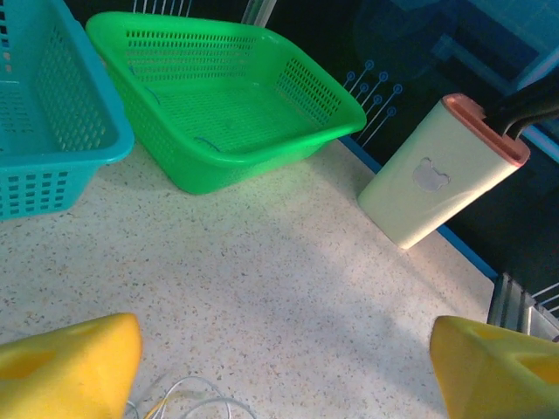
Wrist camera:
Checking: how far is the spot at pixel (x=65, y=131) from my camera right now?
=> About 13.4 inches from the camera.
How far off is the spot at pixel (x=539, y=331) from whoever took this picture?
=> Approximately 22.3 inches.
From the camera's viewpoint, is the spot at pixel (x=524, y=62) closer in than the spot at pixel (x=258, y=271)?
=> No.
What's the z-distance of the spot at pixel (x=126, y=397) from the camera?
=> 3.5 inches from the camera.
Find out if the spot at pixel (x=515, y=236) is farther than 17 inches from the camera
=> Yes.
If I drew a straight line from the spot at pixel (x=442, y=239) to the spot at pixel (x=515, y=236), how long would it be?
=> About 5.1 inches.
